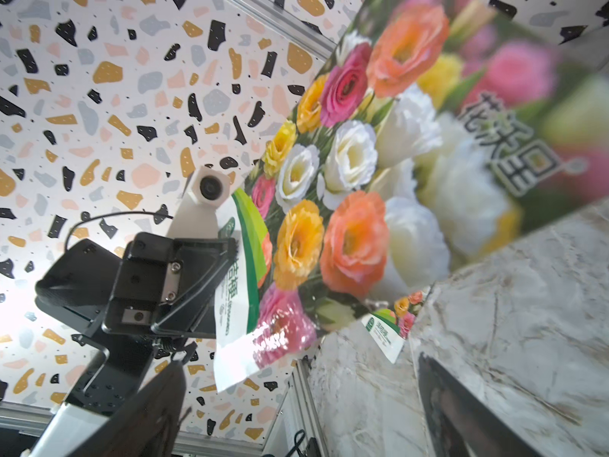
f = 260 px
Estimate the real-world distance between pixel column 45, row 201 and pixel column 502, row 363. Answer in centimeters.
86.8 cm.

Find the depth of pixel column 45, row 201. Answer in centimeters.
56.7 cm.

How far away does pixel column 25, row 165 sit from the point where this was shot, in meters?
0.548 m.

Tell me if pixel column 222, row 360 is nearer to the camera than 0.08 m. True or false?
False.

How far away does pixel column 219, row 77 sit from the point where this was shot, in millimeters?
578 mm.

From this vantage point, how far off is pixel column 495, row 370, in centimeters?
28.5 cm.

